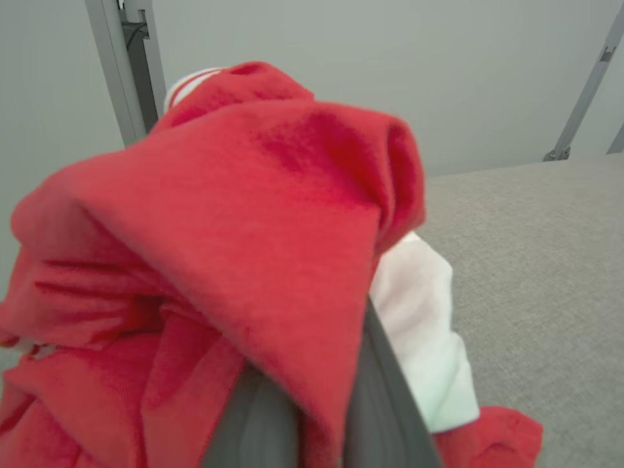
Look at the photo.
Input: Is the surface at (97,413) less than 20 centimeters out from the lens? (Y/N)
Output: Y.
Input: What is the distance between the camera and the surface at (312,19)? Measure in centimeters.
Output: Roughly 46.8 centimeters.
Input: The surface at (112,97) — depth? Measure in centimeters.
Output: Roughly 43.8 centimeters.
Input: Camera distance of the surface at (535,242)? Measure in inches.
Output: Roughly 10.0 inches.
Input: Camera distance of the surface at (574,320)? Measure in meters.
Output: Roughly 0.187 meters.
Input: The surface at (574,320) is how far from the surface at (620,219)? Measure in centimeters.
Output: Roughly 18.5 centimeters.
